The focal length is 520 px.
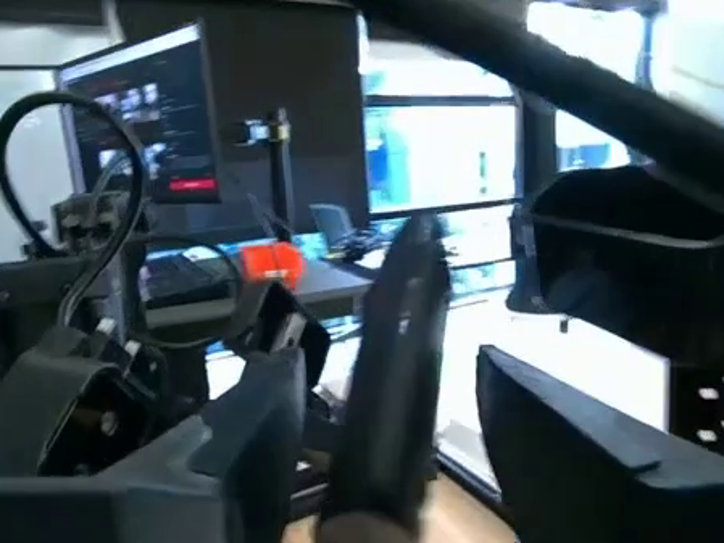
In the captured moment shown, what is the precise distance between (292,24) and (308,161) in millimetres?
771

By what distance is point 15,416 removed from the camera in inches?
6.45

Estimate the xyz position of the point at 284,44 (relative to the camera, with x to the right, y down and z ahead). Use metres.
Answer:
(-0.442, -1.292, 2.960)

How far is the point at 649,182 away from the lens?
22.6 cm

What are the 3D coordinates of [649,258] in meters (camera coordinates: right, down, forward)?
(0.091, -0.004, 0.169)

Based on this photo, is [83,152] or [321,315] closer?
[321,315]

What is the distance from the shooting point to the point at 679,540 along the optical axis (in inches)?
2.00

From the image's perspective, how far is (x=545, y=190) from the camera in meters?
0.231

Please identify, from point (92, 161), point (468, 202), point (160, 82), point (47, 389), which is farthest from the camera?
point (468, 202)

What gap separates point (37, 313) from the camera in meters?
0.230

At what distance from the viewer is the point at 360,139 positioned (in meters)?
3.295

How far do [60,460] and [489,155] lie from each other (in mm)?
3961

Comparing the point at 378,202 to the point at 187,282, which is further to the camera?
the point at 378,202

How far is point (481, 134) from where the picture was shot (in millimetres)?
3821

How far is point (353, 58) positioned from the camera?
320.1cm

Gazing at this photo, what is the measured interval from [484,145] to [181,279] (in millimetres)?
3222

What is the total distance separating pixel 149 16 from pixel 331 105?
1.094m

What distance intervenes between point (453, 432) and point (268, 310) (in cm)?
66.4

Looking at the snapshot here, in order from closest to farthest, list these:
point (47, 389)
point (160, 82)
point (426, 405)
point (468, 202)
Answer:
point (426, 405)
point (47, 389)
point (160, 82)
point (468, 202)

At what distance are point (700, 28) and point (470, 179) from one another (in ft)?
7.606

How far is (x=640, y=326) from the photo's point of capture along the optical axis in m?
0.179

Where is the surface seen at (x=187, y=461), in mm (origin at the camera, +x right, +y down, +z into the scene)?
(-21, 22, 60)

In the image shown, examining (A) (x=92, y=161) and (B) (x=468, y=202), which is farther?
(B) (x=468, y=202)
